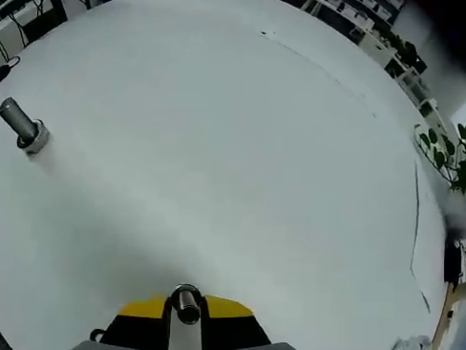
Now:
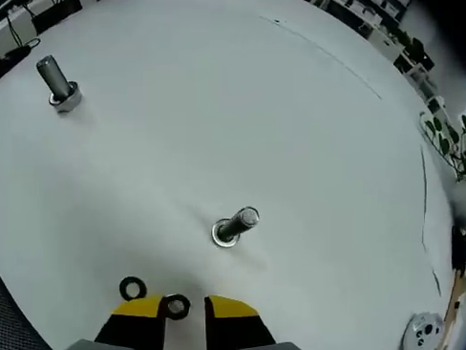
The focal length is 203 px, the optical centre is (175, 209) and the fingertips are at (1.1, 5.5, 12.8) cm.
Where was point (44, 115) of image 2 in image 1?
[13, 155]
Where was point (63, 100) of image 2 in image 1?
[29, 143]
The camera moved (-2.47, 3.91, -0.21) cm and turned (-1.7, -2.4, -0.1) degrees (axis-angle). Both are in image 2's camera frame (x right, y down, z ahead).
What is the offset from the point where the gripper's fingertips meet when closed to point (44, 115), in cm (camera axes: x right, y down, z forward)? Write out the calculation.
Match in image 1: (13, 155)
Lens distortion: too large to triangulate
Depth by eye ≈ 18.2 cm
Right of the camera ≈ -15.5 cm
Down from the camera ≈ -11.2 cm
Offset = (right, down, depth) - fingertips = (-15.5, -11.2, 18.2) - (1.1, 5.5, 12.8) = (-16.6, -16.7, 5.4) cm
Would the fingertips close on that exact spot? no
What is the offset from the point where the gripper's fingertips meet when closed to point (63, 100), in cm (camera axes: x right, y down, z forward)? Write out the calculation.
Match in image 1: (29, 143)
Lens distortion: too large to triangulate
Depth by eye ≈ 16.3 cm
Right of the camera ≈ -11.6 cm
Down from the camera ≈ -11.3 cm
Offset = (right, down, depth) - fingertips = (-11.6, -11.3, 16.3) - (1.1, 5.5, 12.8) = (-12.7, -16.8, 3.5) cm
Would the fingertips close on that exact spot? no
